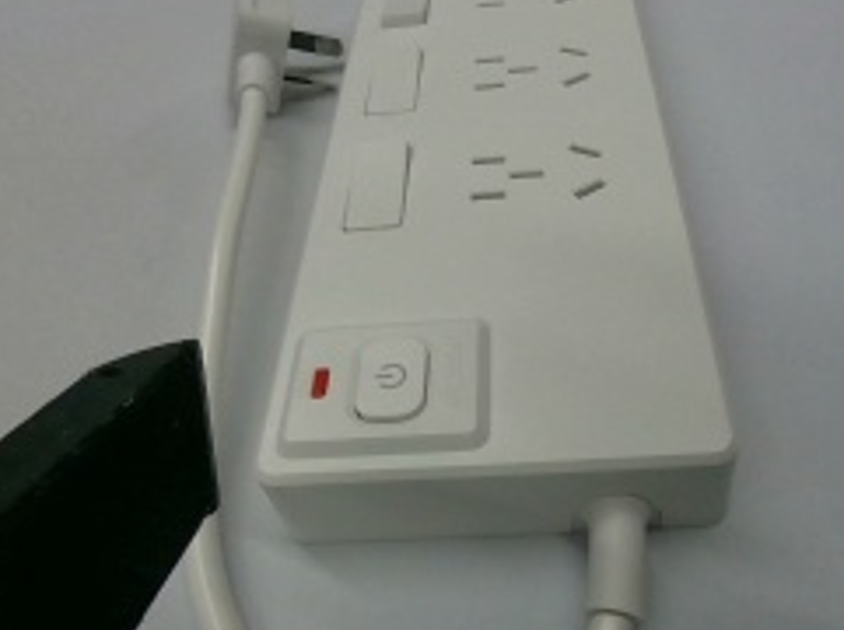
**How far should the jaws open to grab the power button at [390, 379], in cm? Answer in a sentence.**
The breadth of the power button at [390, 379] is about 1.2 cm.

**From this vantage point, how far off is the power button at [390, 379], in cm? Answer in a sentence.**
The power button at [390, 379] appears at a camera distance of 14.1 cm.

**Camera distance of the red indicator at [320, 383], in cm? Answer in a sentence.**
The red indicator at [320, 383] has a depth from the camera of 14.3 cm.

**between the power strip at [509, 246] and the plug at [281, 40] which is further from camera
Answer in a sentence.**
In this photo, of the power strip at [509, 246] and the plug at [281, 40], the more distant one is the plug.

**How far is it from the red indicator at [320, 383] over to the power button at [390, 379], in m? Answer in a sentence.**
The actual distance between the red indicator at [320, 383] and the power button at [390, 379] is close to 0.014 m.

